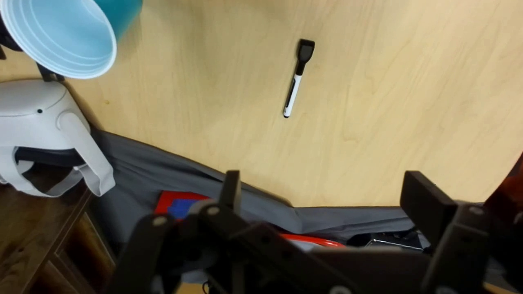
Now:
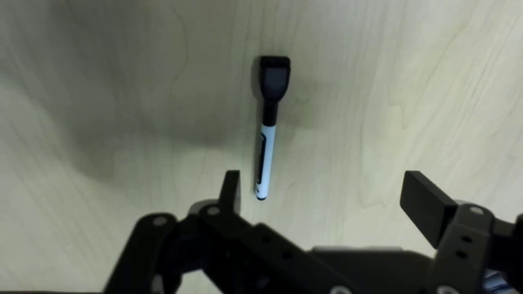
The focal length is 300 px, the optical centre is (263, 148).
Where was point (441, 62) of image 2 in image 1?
[396, 59]
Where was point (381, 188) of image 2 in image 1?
[356, 129]
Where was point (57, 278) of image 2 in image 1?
[165, 139]
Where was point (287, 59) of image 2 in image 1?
[314, 42]
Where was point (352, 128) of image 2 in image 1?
[343, 87]
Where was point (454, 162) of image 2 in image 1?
[403, 122]
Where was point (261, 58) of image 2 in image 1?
[301, 40]
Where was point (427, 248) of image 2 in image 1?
[384, 182]
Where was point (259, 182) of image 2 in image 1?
[286, 106]
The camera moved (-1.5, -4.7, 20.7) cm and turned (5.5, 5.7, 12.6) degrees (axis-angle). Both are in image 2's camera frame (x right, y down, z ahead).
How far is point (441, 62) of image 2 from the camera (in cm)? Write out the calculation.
In image 1: (396, 59)
Lens distortion: small
Without the rotation = (396, 59) rotated by (-5.5, -5.7, -12.6) degrees = (341, 70)
Disparity in x = 341 - 441 = -100 px
Pixels from centre = 341 - 263 = 78 px
Depth = (focal length * move right - pixels from centre * move ahead) / disparity = (300 * (-1.5) - 78 * 20.7) / (-100) = (-450 - 1614.6) / (-100) = -2064.6 / (-100) = 20.6 cm
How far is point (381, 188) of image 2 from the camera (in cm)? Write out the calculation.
In image 1: (356, 129)
Lens distortion: small
Without the rotation = (356, 129) rotated by (-5.5, -5.7, -12.6) degrees = (321, 142)
Disparity in x = 321 - 381 = -60 px
Pixels from centre = 321 - 263 = 58 px
Depth = (focal length * move right - pixels from centre * move ahead) / disparity = (300 * (-1.5) - 58 * 20.7) / (-60) = (-450 - 1200.6) / (-60) = -1650.6 / (-60) = 27.5 cm
